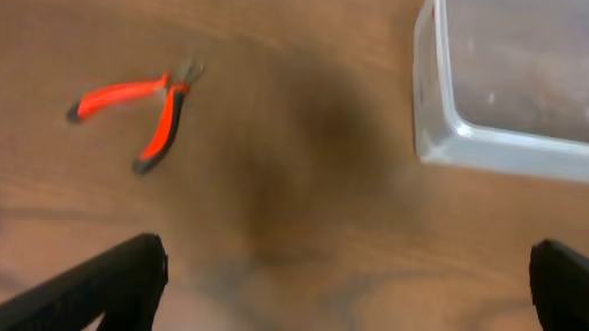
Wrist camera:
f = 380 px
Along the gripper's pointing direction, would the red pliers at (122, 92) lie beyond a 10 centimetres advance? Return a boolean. true
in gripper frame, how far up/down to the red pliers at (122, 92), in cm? down by 4.2
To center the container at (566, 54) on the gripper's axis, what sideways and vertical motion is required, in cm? right by 25.8 / down by 4.9
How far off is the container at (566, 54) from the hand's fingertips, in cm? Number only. 44.9
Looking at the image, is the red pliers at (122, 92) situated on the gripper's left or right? left
